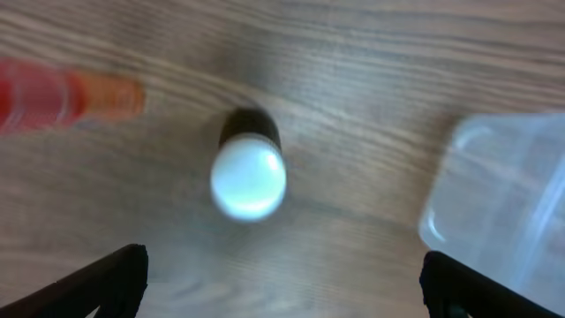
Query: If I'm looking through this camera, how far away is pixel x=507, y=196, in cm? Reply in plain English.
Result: In camera coordinates, pixel x=507, y=196 has a depth of 24.4 cm.
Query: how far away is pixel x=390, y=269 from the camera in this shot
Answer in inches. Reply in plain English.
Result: In this image, the depth of pixel x=390, y=269 is roughly 9.8 in.
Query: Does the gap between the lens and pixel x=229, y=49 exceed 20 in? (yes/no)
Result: no
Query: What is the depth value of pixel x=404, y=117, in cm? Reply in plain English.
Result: Pixel x=404, y=117 appears at a camera distance of 22.3 cm.
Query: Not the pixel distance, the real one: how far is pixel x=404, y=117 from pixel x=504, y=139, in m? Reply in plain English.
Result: In the real scene, pixel x=404, y=117 and pixel x=504, y=139 are separated by 0.089 m, point to point.
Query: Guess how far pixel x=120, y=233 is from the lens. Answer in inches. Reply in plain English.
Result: The distance from the camera to pixel x=120, y=233 is 8.8 in.
